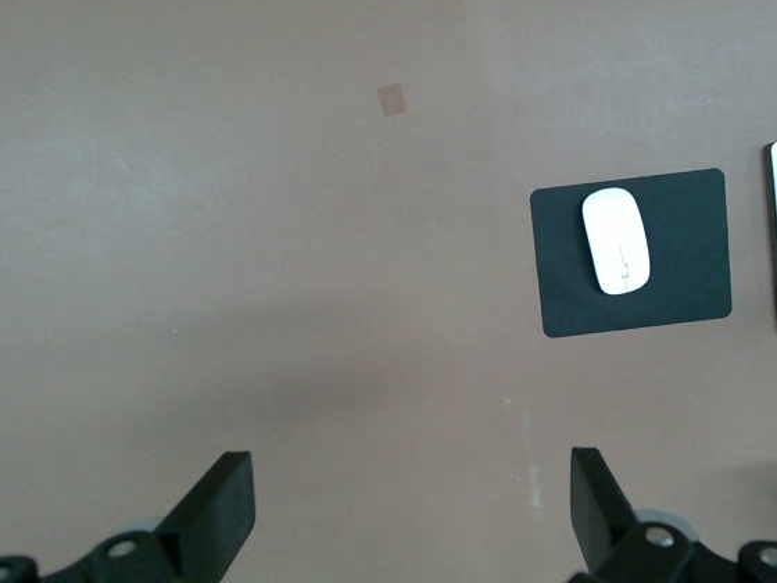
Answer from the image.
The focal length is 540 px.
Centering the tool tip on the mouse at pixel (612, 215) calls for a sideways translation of 18.0 centimetres to the right.
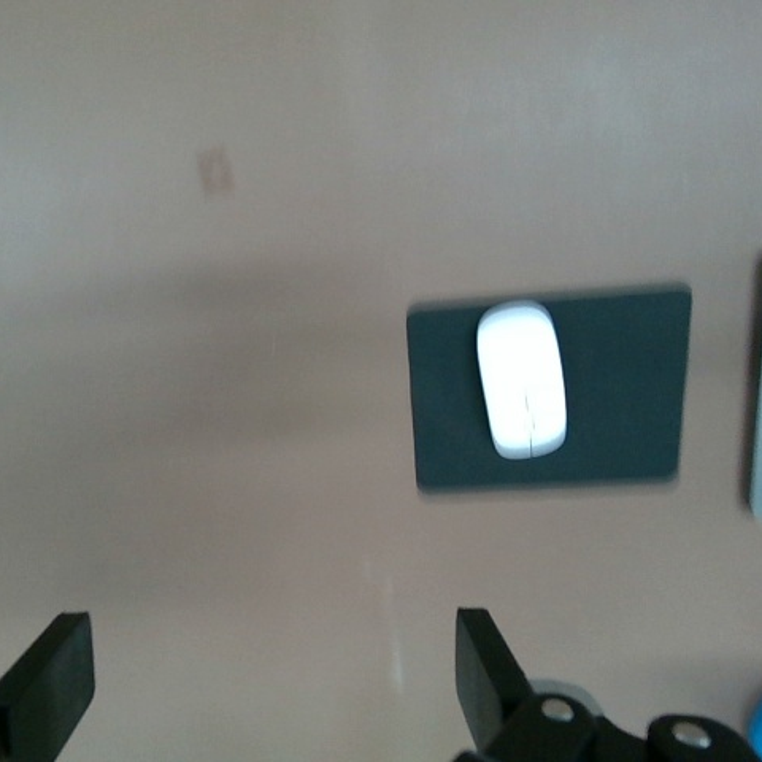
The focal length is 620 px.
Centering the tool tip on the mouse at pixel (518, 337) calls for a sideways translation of 15.9 centimetres to the right.
